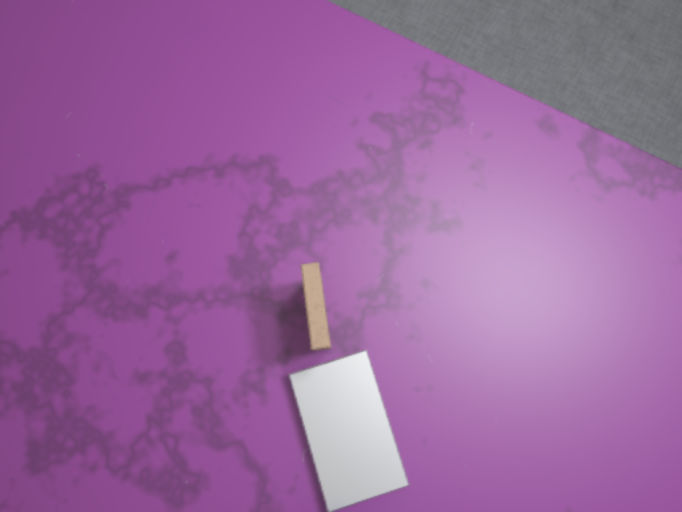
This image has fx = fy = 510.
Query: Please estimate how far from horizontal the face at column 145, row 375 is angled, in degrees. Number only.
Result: 0
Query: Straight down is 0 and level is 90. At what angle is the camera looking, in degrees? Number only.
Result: 11
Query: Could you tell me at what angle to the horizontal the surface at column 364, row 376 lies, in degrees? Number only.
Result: 0
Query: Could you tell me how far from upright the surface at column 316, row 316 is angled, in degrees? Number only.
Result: 90
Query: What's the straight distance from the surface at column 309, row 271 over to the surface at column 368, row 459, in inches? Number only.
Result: 4.0
